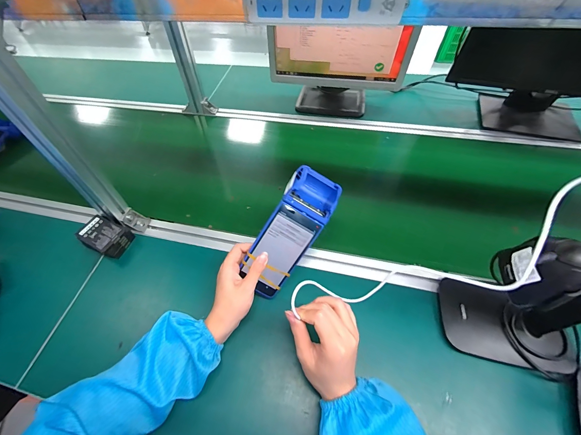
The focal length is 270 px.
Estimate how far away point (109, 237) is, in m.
0.540
